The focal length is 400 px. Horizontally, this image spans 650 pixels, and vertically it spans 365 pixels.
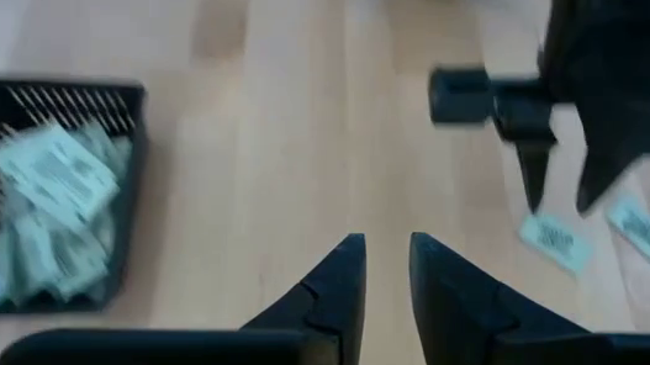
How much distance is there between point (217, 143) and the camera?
33.3cm

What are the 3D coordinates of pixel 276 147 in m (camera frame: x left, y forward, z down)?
(0.039, 0.336, -0.029)

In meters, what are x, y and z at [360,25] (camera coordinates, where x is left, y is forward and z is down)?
(-0.036, 0.391, -0.155)

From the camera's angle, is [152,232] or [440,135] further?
[440,135]

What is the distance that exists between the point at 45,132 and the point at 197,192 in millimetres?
105

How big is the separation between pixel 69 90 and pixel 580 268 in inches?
16.25

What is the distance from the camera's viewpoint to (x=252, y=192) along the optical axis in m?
0.320

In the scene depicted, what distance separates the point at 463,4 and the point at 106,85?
34.5cm

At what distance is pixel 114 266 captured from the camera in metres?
0.243

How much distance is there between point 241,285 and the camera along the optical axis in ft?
0.962

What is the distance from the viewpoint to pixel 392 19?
0.397 meters

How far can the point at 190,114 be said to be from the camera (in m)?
0.342

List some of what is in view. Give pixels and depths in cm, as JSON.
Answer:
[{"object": "bin", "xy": [51, 88], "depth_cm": 28.6}]

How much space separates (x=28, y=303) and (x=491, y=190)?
34.1 centimetres

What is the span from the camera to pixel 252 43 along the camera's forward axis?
1.224ft

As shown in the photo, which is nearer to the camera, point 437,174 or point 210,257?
point 210,257

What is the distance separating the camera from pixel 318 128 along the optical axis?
345 millimetres

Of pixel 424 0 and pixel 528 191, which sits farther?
pixel 424 0
